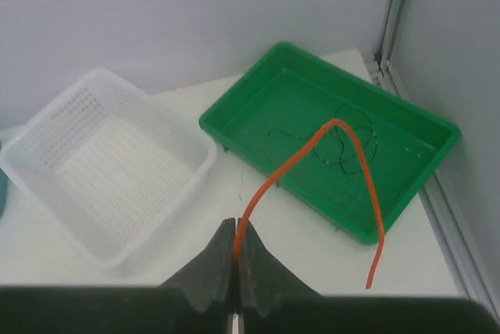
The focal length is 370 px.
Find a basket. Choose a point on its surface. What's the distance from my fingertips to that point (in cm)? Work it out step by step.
Where the fingertips would meet: at (235, 229), depth ≈ 14.9 cm
Basket: at (104, 158), depth ≈ 74.7 cm
Ahead = object depth - fingertip depth = 74.7 - 14.9 = 59.8 cm
Right of the fingertips ≈ -27.2 cm
Down from the fingertips ≈ -7.2 cm
Total distance = √(ahead² + right² + down²) = √(59.8² + (-27.2)² + (-7.2)²) = 66.1 cm
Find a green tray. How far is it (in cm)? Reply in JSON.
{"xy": [293, 91], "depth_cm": 75.1}
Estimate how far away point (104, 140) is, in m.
0.771
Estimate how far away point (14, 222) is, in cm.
72.6
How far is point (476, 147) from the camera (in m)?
0.548
